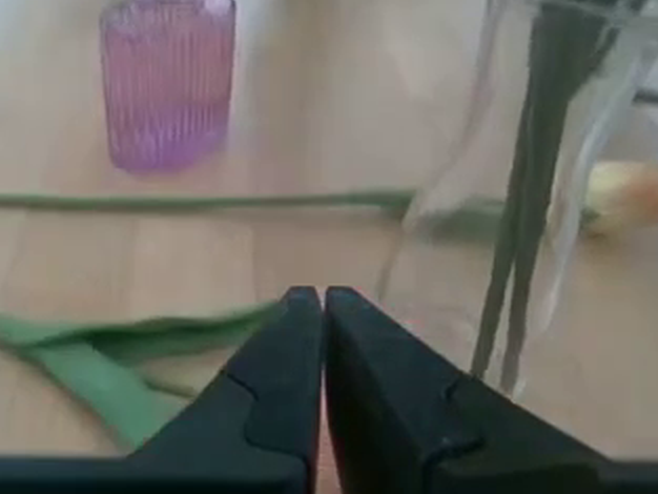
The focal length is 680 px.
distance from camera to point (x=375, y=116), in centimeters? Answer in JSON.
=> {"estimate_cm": 37.2}
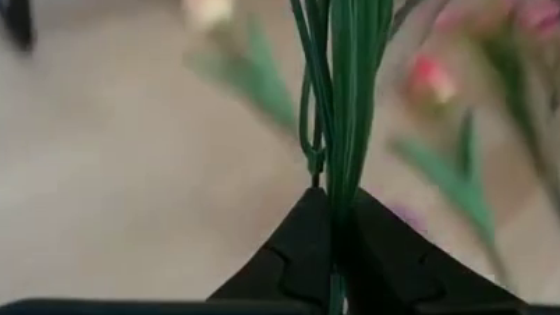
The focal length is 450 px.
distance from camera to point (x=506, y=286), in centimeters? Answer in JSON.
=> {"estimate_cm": 32.6}
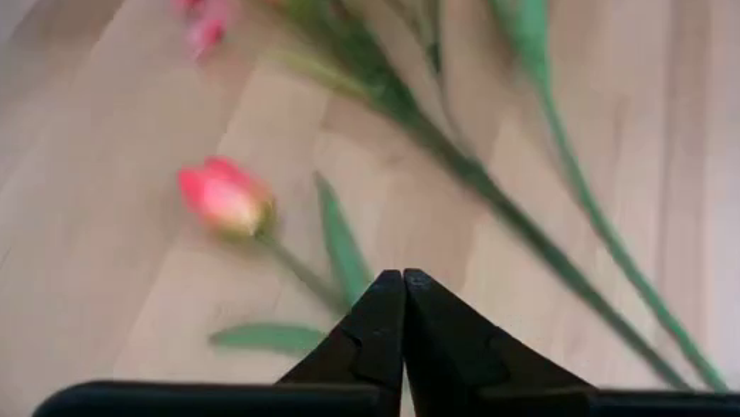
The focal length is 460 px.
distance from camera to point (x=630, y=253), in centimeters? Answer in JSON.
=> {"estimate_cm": 24.4}
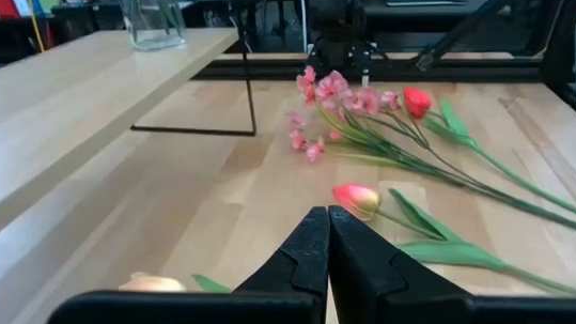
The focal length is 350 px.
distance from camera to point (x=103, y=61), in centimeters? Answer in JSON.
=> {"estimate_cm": 33.0}
